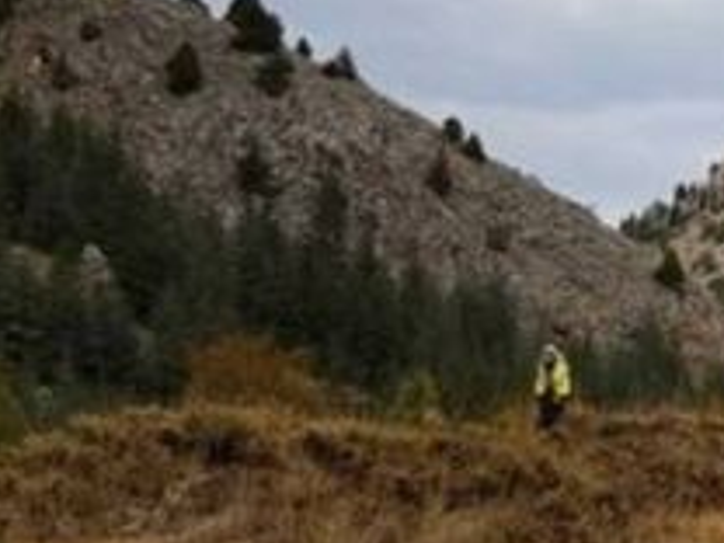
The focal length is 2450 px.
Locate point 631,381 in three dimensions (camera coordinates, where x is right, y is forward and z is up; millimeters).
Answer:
(6807, 61568, -2762)

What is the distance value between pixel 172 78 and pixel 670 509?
51261 millimetres

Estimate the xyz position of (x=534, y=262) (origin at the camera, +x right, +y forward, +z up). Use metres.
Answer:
(5.38, 76.53, 0.28)

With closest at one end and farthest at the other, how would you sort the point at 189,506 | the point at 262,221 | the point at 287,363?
1. the point at 189,506
2. the point at 287,363
3. the point at 262,221

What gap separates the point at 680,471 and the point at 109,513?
23.7 ft

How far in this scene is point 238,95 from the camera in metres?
79.6

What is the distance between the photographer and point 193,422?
3070cm

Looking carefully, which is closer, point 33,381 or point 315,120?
point 33,381

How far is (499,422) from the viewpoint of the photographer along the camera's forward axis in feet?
114

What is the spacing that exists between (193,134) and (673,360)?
64.0 ft

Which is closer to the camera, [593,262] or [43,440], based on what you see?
[43,440]

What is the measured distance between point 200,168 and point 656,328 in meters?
16.2

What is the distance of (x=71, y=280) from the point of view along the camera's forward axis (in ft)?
206

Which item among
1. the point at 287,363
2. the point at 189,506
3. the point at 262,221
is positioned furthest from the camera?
the point at 262,221

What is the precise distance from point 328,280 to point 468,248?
26.9 feet

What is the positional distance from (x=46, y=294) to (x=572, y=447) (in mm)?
31496

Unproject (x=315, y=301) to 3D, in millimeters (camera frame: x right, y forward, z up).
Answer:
(-1281, 67897, -822)

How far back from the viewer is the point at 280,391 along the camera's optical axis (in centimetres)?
4605

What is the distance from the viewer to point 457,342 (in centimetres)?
6594

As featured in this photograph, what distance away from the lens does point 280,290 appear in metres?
67.9

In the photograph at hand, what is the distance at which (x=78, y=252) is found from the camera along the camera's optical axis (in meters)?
66.8

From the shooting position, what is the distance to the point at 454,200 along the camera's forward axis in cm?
7933
